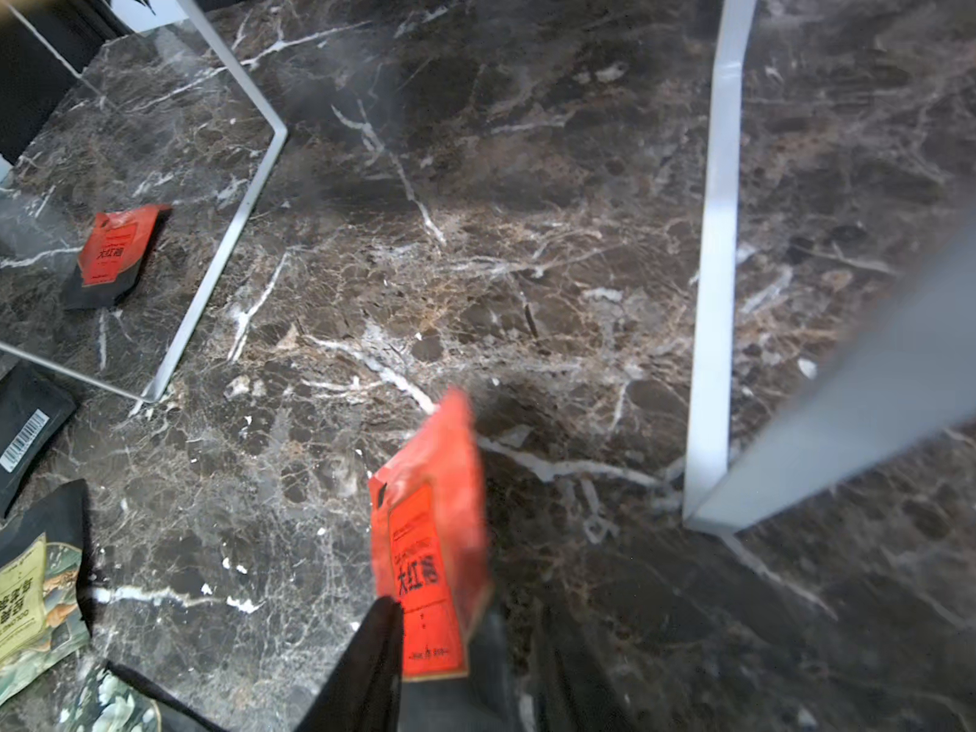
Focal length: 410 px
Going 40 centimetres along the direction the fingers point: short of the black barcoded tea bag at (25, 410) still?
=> nope
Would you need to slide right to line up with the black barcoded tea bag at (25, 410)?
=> nope
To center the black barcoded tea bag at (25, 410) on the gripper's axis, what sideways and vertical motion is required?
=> left 29.0 centimetres, down 5.1 centimetres
